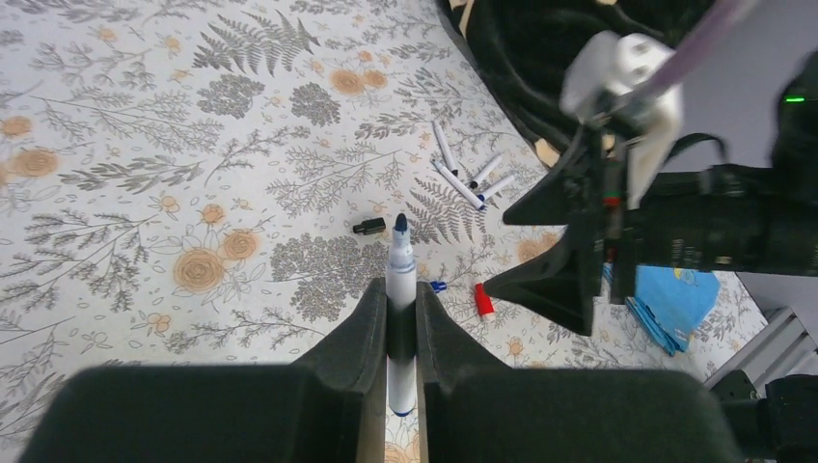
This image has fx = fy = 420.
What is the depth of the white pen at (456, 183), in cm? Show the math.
Physical size ≈ 8.6 cm
Endpoints: (432, 160), (483, 209)
Size in the image = √((483 - 432)² + (209 - 160)²) = 71 px
Depth = focal length × physical size / size in the image = 420 × 8.6 / 71 = 50.9 cm
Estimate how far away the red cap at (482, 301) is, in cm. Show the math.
Physical size ≈ 3.5 cm
Endpoints: (477, 284), (487, 315)
Size in the image = √((487 - 477)² + (315 - 284)²) = 33 px
Depth = focal length × physical size / size in the image = 420 × 3.5 / 33 = 44.5 cm
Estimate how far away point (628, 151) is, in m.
0.204
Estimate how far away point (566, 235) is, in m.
0.220
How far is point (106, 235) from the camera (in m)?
0.344
